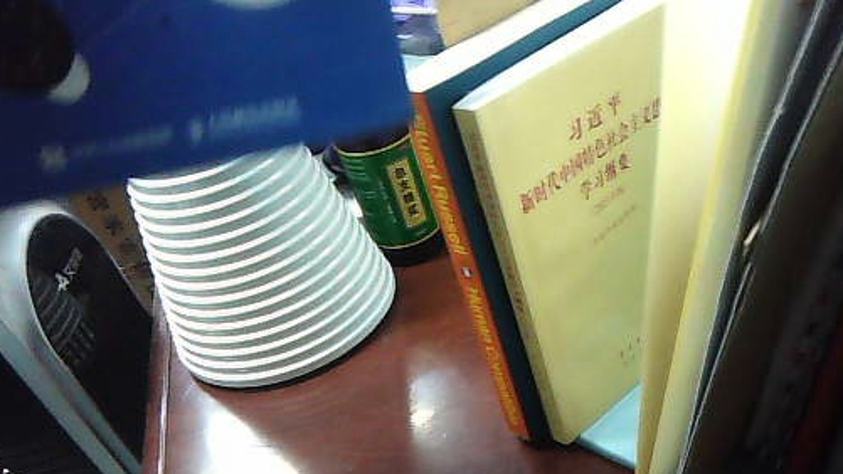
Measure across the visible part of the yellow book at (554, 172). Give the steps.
True size ≈ 19.5 cm
Opposite edges: (544, 408), (560, 38)
Apparent size = sqrt((560 - 544)^2 + (408 - 38)^2) = 370 px
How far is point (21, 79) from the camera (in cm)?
25.6
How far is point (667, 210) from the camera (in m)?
0.243
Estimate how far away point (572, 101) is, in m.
0.344
